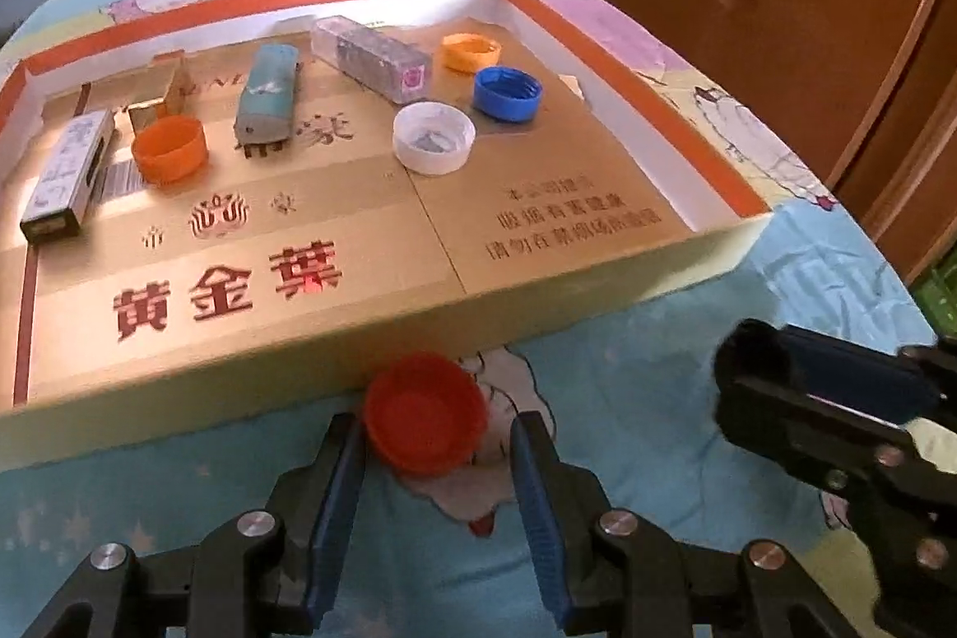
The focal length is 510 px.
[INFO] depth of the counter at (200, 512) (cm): 10.8
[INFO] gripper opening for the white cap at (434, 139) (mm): 31
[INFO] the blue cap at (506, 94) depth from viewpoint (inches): 8.7
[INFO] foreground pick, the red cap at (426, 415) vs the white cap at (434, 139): red cap
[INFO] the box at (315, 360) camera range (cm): 11.4
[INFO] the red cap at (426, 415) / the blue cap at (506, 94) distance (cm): 16.1
